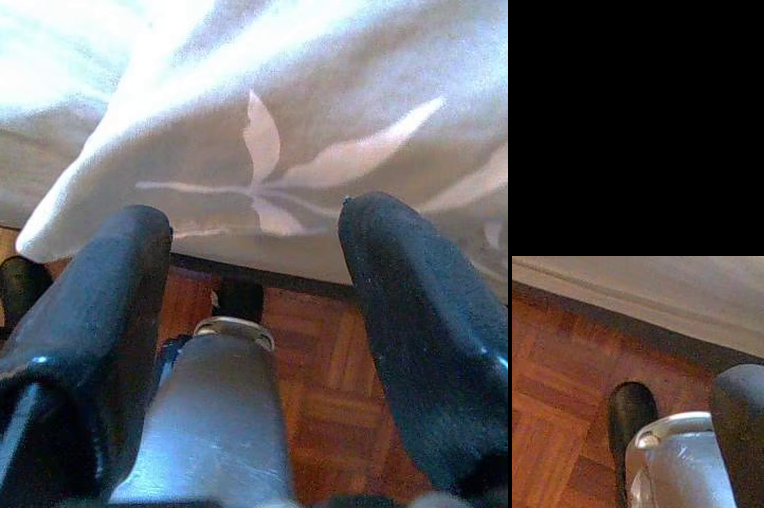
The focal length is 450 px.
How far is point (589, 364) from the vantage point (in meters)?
0.665

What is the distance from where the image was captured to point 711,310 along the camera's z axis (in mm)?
360

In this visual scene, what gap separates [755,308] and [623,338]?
0.349 meters

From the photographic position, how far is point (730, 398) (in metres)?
0.102

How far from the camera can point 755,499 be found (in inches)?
3.53

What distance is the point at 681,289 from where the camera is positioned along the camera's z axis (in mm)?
340

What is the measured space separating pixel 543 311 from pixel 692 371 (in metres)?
0.240

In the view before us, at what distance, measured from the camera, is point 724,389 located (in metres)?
0.106

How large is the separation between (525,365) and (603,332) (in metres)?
0.126

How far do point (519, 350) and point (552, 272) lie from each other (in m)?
0.284

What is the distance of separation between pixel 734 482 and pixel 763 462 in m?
0.015

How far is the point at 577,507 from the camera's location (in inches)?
26.71

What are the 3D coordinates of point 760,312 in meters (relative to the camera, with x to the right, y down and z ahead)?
(0.087, -0.050, 0.339)

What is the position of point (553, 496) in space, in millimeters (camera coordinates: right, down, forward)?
(-130, 175, 673)

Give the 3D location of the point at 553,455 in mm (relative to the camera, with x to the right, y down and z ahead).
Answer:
(-129, 112, 669)

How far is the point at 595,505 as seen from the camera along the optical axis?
681mm

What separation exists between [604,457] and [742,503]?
23.51 inches

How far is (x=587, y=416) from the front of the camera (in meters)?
0.671
